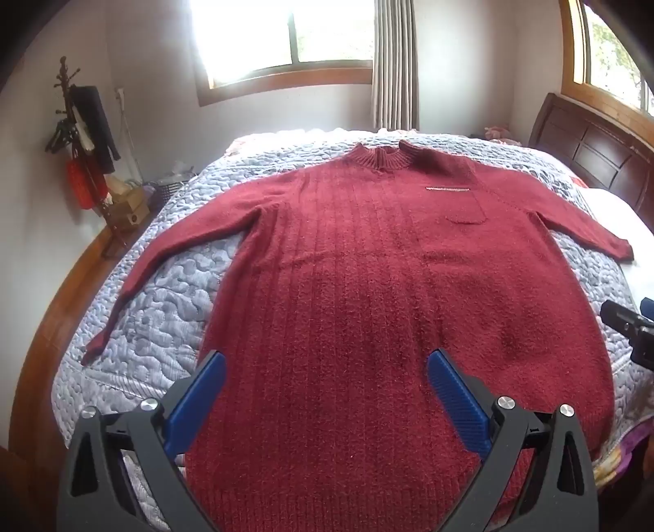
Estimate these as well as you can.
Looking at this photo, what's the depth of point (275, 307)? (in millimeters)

about 238 millimetres

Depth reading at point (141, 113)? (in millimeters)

about 1482 millimetres

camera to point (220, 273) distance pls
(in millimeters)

about 269 millimetres

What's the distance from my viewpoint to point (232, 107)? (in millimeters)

about 1599 millimetres

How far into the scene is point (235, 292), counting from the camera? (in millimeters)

about 243 millimetres

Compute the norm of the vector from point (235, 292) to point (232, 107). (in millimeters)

about 2076 millimetres

